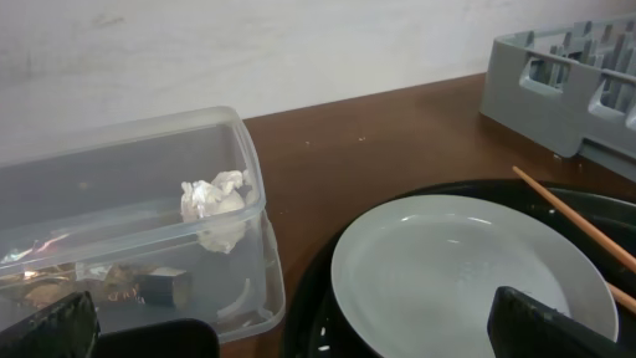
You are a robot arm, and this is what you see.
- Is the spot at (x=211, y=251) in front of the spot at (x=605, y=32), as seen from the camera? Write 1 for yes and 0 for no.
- 1
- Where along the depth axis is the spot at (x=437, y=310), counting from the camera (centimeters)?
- 29.5 centimetres.
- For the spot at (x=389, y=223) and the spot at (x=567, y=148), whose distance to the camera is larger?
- The spot at (x=567, y=148).
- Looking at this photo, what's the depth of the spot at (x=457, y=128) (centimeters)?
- 55.0 centimetres.
